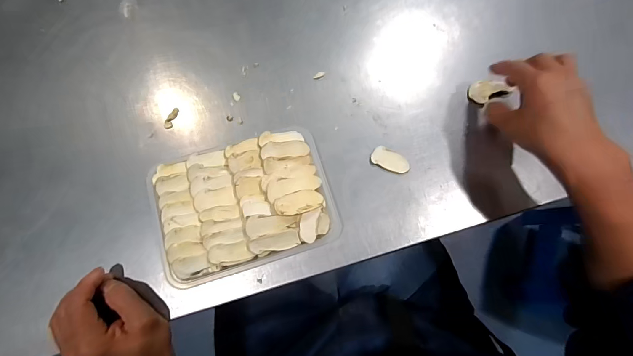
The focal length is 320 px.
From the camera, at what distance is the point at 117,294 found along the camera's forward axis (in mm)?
315

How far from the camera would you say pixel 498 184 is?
0.373m

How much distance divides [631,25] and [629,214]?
0.323 m

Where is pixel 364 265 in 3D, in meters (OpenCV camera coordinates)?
(0.070, 0.129, 0.476)

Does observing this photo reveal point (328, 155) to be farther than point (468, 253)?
No

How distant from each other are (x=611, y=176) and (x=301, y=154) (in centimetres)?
27.8

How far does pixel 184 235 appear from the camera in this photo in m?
0.325

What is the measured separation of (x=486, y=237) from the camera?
1.103 m

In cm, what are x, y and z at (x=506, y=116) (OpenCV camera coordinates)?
(19.6, -6.4, 33.6)

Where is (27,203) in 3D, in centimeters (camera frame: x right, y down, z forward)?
(-31.4, 2.7, 35.3)

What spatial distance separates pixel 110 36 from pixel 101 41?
0.014m

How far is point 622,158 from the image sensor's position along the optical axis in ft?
0.897

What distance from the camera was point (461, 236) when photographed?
1101mm

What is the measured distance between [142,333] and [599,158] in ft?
1.417

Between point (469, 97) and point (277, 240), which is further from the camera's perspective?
point (469, 97)

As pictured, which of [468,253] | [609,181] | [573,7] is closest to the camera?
[609,181]

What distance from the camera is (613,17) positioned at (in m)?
0.431

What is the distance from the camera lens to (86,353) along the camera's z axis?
11.06 inches

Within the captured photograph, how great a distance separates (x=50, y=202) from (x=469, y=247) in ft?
3.650

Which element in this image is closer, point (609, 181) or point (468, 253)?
point (609, 181)

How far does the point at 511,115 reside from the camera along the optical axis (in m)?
0.330

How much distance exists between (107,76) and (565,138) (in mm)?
508

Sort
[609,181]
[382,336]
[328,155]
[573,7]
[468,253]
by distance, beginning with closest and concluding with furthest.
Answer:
[609,181]
[382,336]
[328,155]
[573,7]
[468,253]
